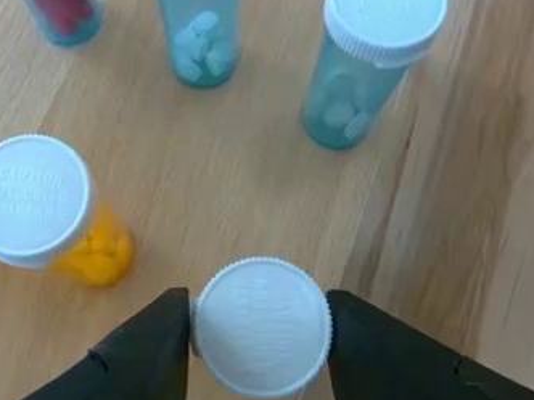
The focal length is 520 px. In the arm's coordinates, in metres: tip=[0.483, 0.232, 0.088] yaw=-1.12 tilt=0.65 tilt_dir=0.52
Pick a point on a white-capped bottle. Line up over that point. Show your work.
White-capped bottle: pixel (259, 326)
Spot straight below the gripper: (267, 314)
Error right in the image ≈ -0.002 m
Error up in the image ≈ -0.004 m
Image right, in the arm's axes = (cos(yaw), sin(yaw)) = (cos(-1.12), sin(-1.12)) = (0.436, -0.900)
Image up, in the arm's axes = (-sin(yaw), cos(yaw)) = (0.900, 0.436)
Move = error right × image right + error up × image up = -0.002 × (0.436, -0.900) + (-0.004) × (0.900, 0.436) = (-0.004, 0.000) m
Goal = tip + move = (0.483, 0.232) + (-0.004, 0.000) = (0.479, 0.232) m
Distance to move = √((-0.004)² + 0.000²) = 0.004 m
Lined up before the move (within 0.02 m)? 0.004 < 0.02, so yes
